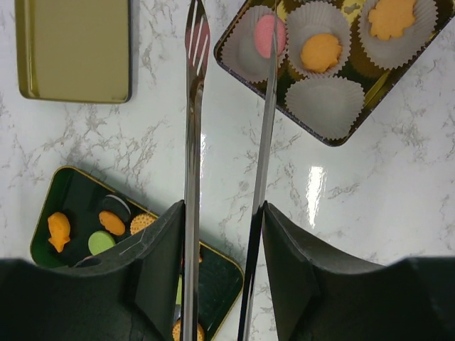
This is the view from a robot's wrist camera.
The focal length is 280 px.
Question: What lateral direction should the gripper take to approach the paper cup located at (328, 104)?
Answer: right

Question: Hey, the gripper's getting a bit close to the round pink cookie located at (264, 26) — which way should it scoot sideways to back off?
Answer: left

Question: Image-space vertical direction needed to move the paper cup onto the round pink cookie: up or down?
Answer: up

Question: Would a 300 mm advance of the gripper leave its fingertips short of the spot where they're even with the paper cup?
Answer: no

